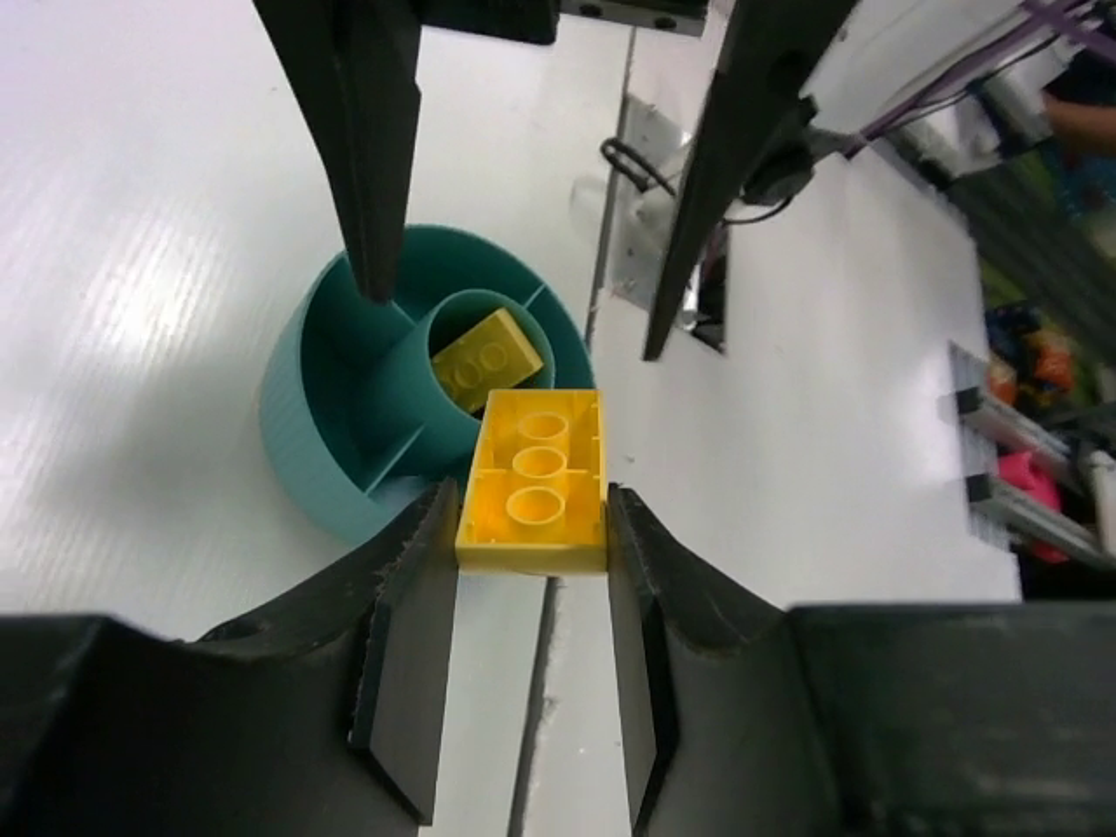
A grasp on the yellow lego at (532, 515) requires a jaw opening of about 3 centimeters.
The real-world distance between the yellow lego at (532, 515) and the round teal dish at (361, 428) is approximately 20 centimeters.
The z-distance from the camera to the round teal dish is 33 centimeters.
